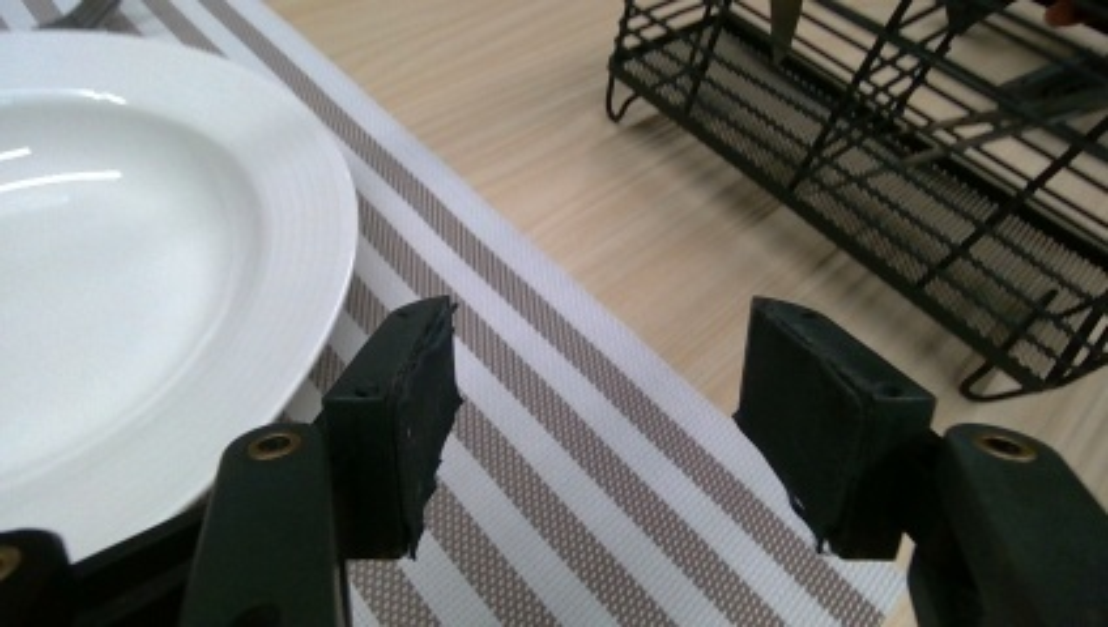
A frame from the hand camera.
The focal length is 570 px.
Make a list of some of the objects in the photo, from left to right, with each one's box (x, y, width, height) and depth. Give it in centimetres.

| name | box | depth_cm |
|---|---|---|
| white plate | [0, 31, 358, 528] | 19.8 |
| striped placemat | [110, 0, 794, 624] | 17.0 |

